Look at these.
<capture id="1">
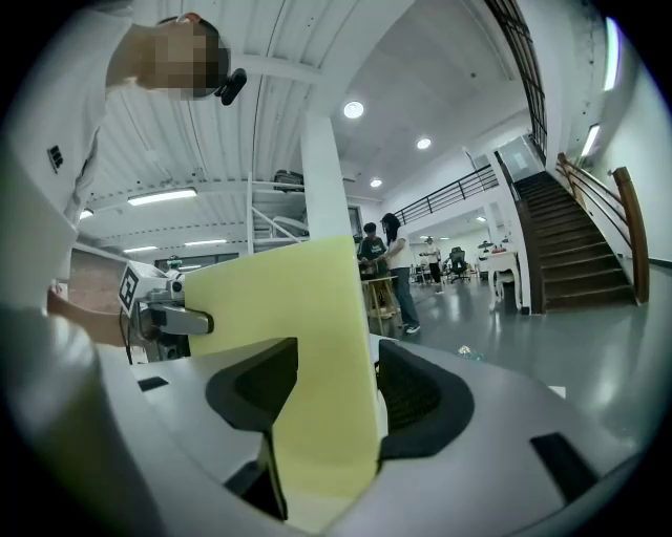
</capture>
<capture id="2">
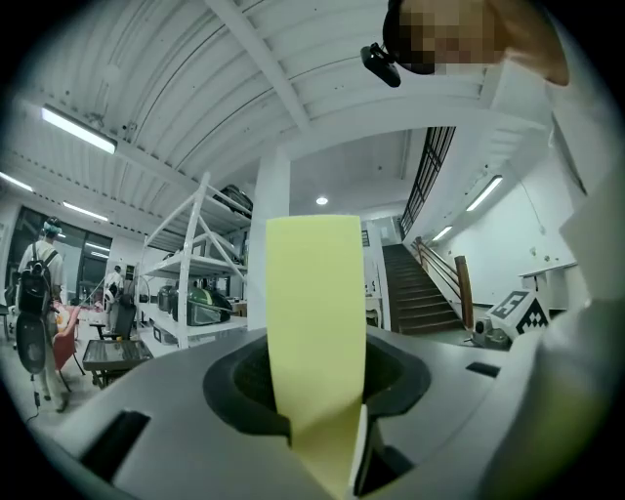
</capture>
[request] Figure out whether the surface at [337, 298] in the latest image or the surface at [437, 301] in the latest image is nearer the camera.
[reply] surface at [337, 298] in the latest image
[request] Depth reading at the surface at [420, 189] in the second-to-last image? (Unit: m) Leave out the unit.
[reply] 6.00
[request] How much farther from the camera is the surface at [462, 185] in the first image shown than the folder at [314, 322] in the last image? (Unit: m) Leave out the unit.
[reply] 4.35
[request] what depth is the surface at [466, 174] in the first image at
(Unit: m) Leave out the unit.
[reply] 4.29
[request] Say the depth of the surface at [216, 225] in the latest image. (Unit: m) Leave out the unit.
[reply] 1.25
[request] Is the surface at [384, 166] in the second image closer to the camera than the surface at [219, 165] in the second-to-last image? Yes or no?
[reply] no
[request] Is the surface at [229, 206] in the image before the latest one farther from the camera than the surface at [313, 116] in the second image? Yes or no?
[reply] yes
